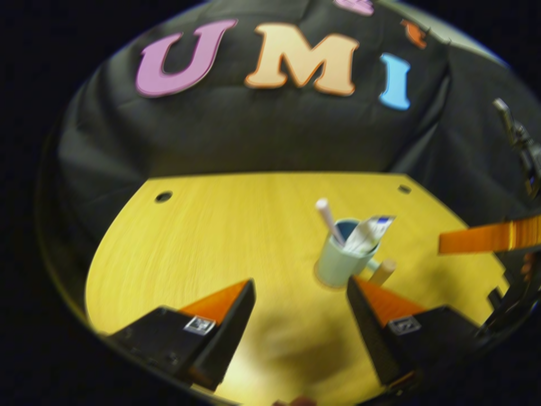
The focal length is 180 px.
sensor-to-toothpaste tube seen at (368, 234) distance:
18 cm
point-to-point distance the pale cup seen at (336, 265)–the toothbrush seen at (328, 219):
9 cm
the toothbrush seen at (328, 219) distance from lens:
19 cm
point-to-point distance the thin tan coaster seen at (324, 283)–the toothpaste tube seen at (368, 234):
14 cm
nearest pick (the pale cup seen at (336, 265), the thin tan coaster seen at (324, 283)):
the pale cup
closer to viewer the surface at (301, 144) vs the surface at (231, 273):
the surface at (231, 273)
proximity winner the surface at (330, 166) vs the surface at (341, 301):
the surface at (341, 301)
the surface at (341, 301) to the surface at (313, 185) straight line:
42 cm
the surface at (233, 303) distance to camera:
10 cm
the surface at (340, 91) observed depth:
46 cm
